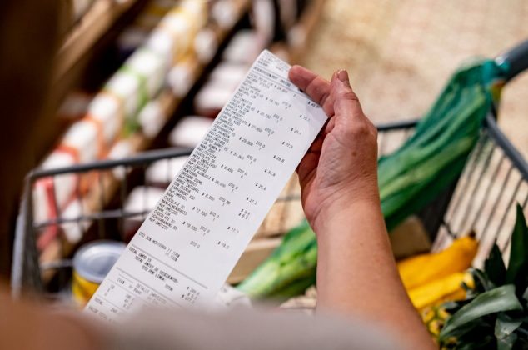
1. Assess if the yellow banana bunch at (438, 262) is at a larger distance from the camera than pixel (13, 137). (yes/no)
yes
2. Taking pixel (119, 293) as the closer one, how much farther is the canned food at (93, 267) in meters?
about 0.34 meters
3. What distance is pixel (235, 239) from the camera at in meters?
about 1.18 meters
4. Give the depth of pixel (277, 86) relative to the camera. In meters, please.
about 1.27 meters
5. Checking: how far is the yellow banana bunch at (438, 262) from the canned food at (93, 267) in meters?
about 0.57 meters
